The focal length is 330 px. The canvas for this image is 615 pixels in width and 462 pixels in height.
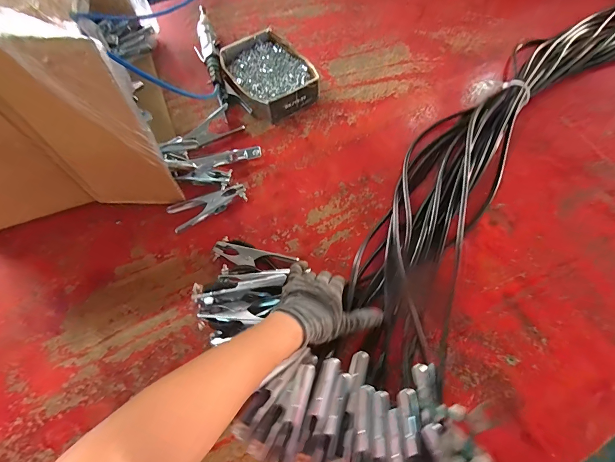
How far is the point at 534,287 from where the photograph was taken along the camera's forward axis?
529 millimetres

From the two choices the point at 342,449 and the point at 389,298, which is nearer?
the point at 342,449

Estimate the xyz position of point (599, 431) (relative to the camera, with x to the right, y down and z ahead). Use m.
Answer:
(0.382, 0.263, 0.436)

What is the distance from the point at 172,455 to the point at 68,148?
430mm

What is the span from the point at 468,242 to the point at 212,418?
460mm

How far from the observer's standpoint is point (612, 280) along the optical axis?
0.531 meters

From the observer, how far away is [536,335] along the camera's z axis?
499 millimetres

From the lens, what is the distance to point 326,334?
15.92 inches

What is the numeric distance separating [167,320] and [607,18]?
1135 mm

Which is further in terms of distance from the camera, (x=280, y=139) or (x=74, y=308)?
(x=280, y=139)

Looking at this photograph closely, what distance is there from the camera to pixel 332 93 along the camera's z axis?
70.1cm

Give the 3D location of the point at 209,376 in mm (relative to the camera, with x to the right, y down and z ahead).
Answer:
(-88, 130, 297)

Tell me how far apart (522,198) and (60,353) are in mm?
781

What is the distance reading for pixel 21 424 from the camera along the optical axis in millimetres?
435

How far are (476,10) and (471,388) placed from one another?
86.9 centimetres

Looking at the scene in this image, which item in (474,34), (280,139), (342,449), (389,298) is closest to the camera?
(342,449)

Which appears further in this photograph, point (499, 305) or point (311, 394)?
point (499, 305)

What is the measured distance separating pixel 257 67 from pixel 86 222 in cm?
44.3

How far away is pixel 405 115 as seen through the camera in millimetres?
679

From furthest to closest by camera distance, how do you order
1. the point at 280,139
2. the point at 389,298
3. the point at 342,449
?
the point at 280,139 > the point at 389,298 > the point at 342,449

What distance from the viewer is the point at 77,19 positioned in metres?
0.554

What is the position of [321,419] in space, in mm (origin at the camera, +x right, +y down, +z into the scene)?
(17, 227, 400)

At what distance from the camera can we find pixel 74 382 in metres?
0.460
